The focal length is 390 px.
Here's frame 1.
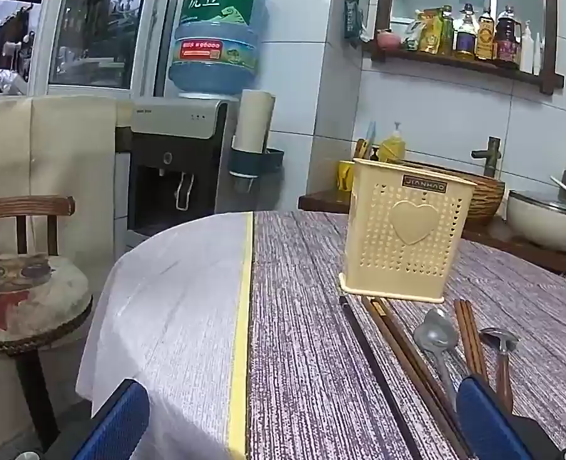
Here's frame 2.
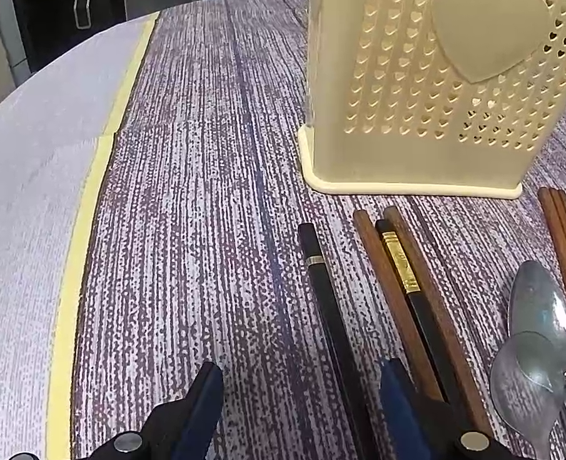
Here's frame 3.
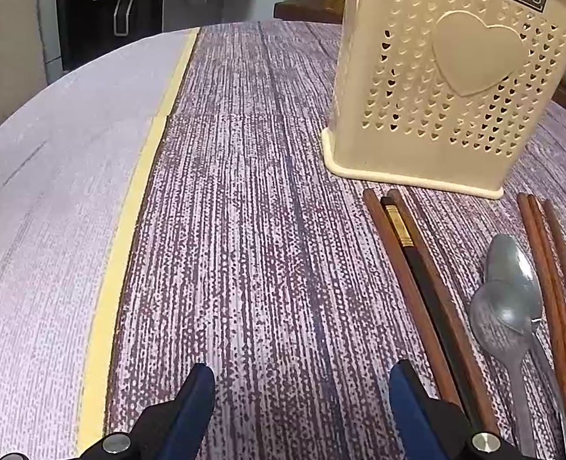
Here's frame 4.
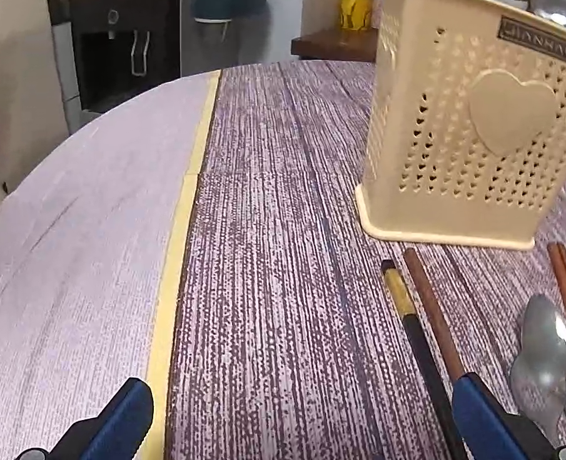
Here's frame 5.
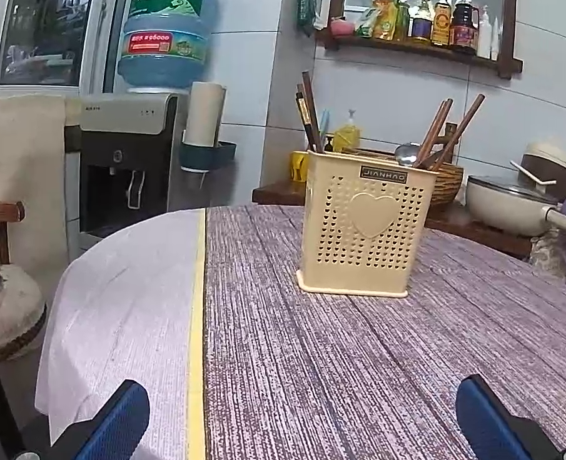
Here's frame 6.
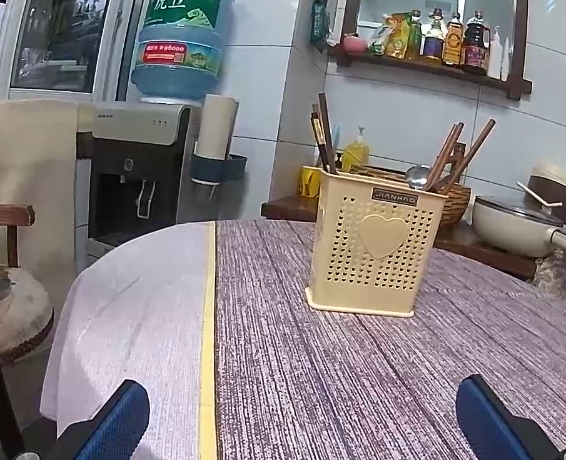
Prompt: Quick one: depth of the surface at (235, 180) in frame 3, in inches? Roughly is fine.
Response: Measured from the camera, the surface at (235, 180) in frame 3 is 9 inches away.

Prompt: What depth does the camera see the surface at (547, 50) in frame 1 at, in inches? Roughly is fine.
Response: The camera sees the surface at (547, 50) in frame 1 at a depth of 41 inches.

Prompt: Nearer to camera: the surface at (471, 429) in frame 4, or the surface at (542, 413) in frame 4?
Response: Of the surface at (542, 413) in frame 4 and the surface at (471, 429) in frame 4, the one nearer the lens is the surface at (471, 429) in frame 4.

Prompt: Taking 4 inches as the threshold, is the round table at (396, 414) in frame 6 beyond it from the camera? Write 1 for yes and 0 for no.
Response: 1

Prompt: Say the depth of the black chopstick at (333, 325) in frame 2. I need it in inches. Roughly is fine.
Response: Seen from the camera, the black chopstick at (333, 325) in frame 2 lies at a depth of 6 inches.

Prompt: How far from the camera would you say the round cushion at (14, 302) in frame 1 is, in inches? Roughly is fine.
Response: The z-distance from the camera to the round cushion at (14, 302) in frame 1 is 20 inches.

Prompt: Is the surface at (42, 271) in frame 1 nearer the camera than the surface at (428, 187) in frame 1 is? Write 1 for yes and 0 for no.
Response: 0

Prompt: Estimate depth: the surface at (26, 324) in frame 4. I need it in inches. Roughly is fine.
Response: Judging by eye, the surface at (26, 324) in frame 4 is 7 inches from the camera.

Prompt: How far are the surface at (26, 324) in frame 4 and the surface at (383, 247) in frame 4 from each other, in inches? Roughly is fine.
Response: The estimated distance from the surface at (383, 247) in frame 4 to the surface at (26, 324) in frame 4 is 8 inches.

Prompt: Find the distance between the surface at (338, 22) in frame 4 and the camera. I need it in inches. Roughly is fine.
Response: The range from the camera to the surface at (338, 22) in frame 4 is 38 inches.

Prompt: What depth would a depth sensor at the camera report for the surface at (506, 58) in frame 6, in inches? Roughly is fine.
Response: Seen from the camera, the surface at (506, 58) in frame 6 lies at a depth of 45 inches.

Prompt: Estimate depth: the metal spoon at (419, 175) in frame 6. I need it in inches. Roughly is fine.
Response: The distance from the camera to the metal spoon at (419, 175) in frame 6 is 19 inches.

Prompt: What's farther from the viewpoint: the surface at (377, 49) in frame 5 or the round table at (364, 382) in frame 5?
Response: Given the surface at (377, 49) in frame 5 and the round table at (364, 382) in frame 5, the farther one from the lens is the surface at (377, 49) in frame 5.

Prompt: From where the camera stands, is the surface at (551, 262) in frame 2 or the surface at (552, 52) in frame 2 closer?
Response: Comparing the surface at (551, 262) in frame 2 with the surface at (552, 52) in frame 2, the nearer to the camera is the surface at (552, 52) in frame 2.

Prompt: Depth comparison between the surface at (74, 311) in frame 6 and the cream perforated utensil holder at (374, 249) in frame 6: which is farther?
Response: Between the surface at (74, 311) in frame 6 and the cream perforated utensil holder at (374, 249) in frame 6, the one lying at greater depth is the cream perforated utensil holder at (374, 249) in frame 6.

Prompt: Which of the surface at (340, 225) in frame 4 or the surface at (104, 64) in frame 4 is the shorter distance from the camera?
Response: The nearer to the camera, of the surface at (340, 225) in frame 4 and the surface at (104, 64) in frame 4, is the surface at (340, 225) in frame 4.

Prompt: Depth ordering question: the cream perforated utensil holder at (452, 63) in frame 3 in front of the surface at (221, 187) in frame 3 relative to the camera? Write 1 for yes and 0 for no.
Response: 1

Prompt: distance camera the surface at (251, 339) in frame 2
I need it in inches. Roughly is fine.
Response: The surface at (251, 339) in frame 2 has a depth from the camera of 5 inches.

